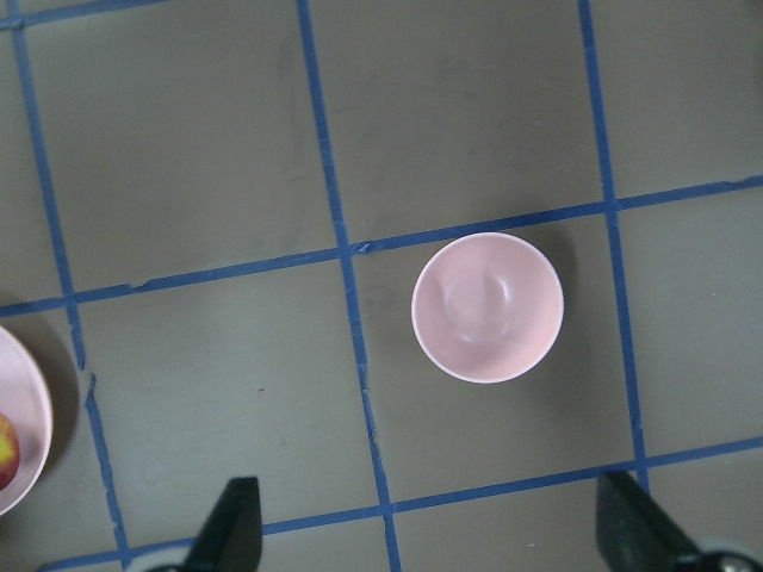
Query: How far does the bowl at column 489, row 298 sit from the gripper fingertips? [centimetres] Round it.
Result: 34
